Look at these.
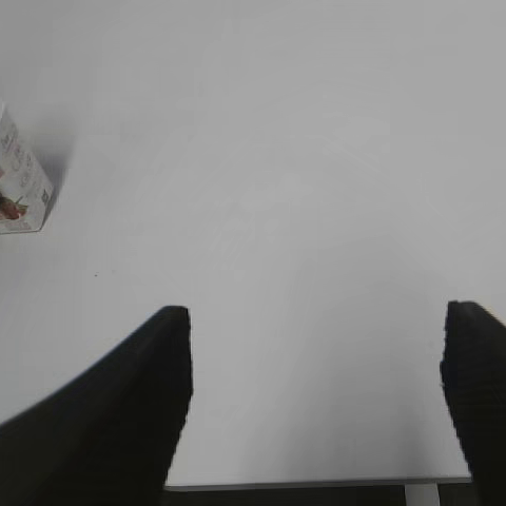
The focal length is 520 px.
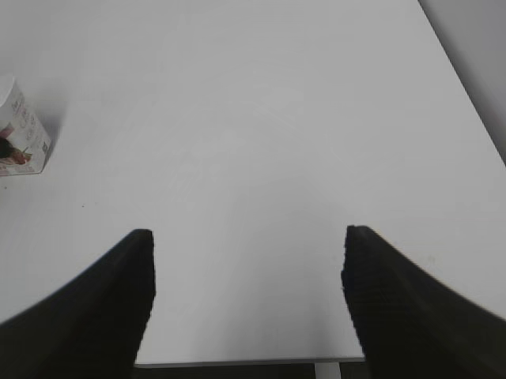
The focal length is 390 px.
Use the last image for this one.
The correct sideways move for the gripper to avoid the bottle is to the right.
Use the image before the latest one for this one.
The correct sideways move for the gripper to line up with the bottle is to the left.
